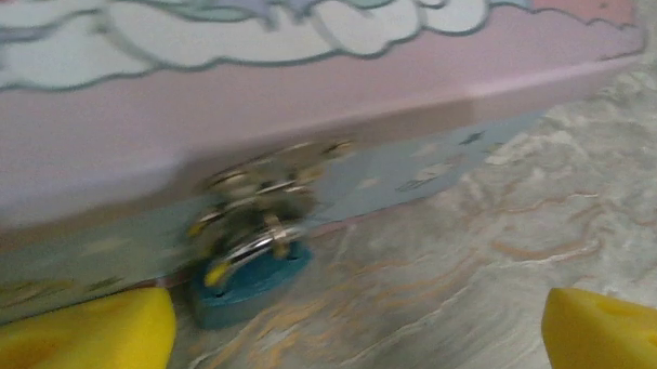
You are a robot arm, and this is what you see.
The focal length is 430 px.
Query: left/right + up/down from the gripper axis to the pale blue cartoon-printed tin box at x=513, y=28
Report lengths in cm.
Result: Right by 2.7 cm and up by 6.0 cm
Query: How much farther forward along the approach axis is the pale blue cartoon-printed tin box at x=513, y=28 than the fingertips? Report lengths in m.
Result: 0.007 m
